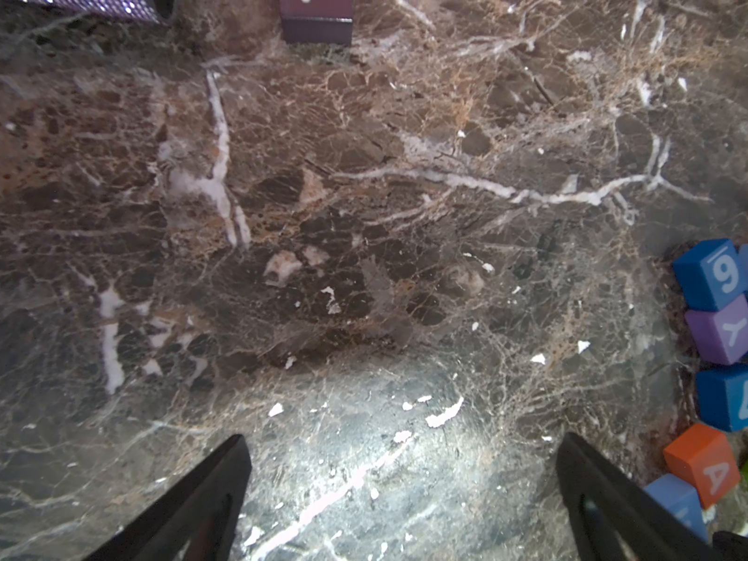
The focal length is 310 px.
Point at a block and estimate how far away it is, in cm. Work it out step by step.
Position in the image: (700, 458)
Endpoints: (684, 480), (728, 442)
Size in pixels = √((728 - 684)² + (480 - 442)²) = 58 px
True size ≈ 3.2 cm
Depth = focal length × true size / size in pixels = 310 × 3.2 / 58 = 17.1 cm
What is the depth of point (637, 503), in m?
0.068
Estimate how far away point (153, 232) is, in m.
0.129
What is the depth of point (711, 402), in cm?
18.4
